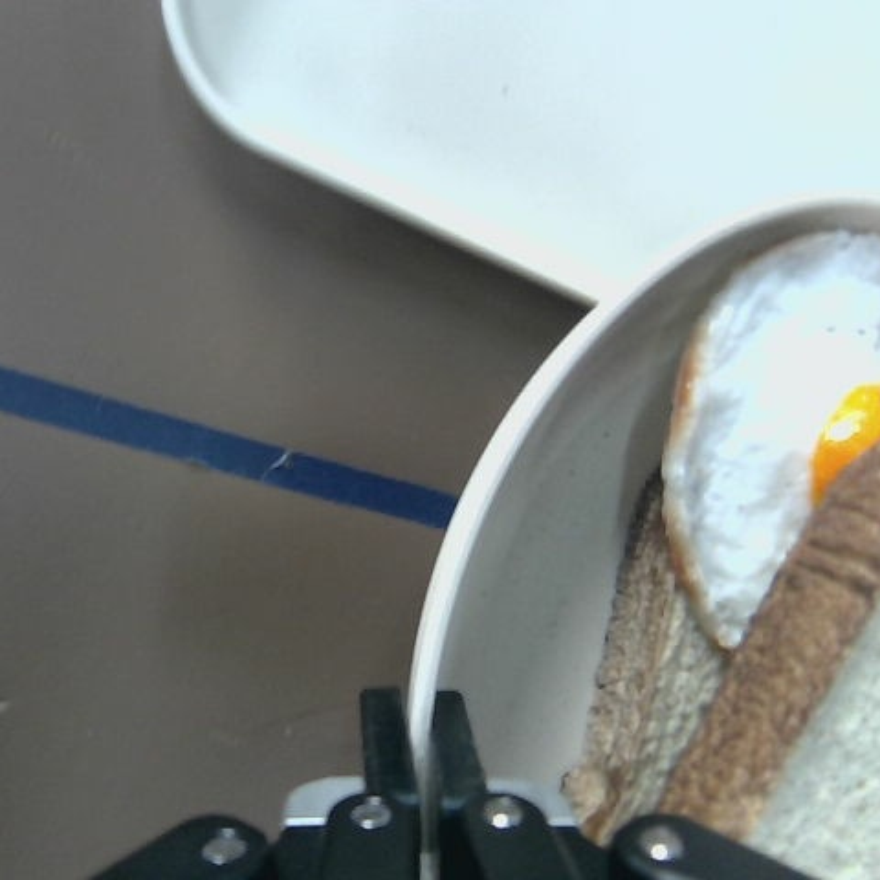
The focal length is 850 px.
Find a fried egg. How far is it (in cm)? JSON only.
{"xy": [796, 356], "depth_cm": 15.8}
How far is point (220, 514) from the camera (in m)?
0.215
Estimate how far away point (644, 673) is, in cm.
16.7
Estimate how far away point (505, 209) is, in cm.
22.2
